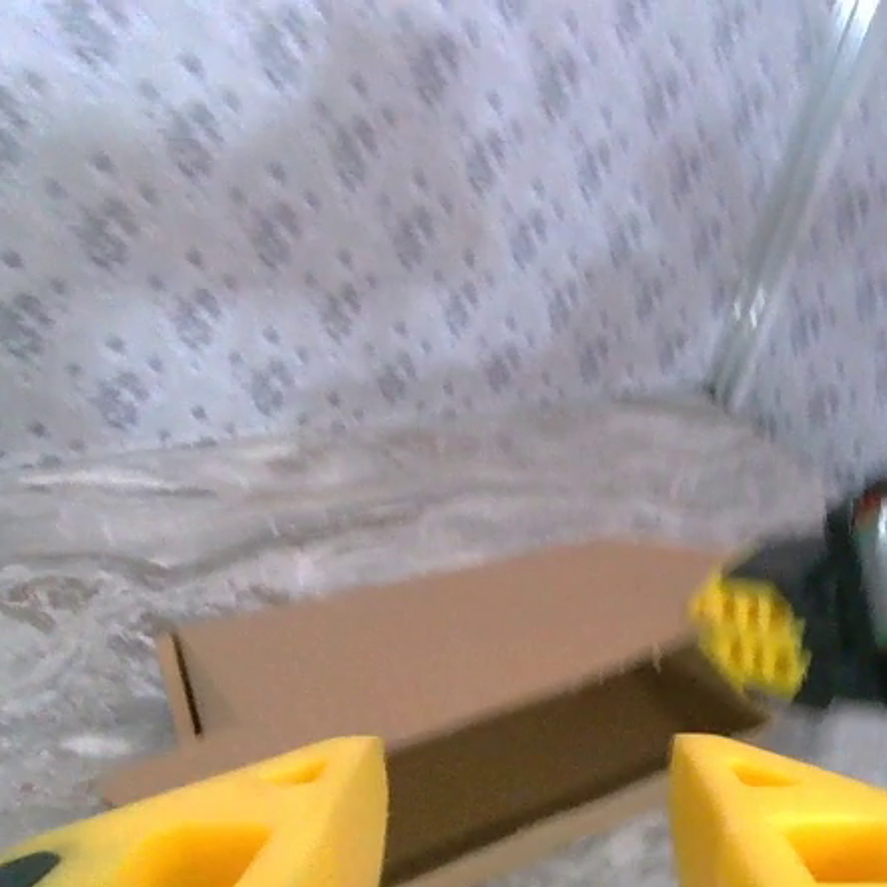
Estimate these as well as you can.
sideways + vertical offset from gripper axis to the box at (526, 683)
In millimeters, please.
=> The gripper should go 1 millimeter to the right and 110 millimeters down.
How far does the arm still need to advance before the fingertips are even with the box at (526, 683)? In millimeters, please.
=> 149 millimeters from the fingertips.
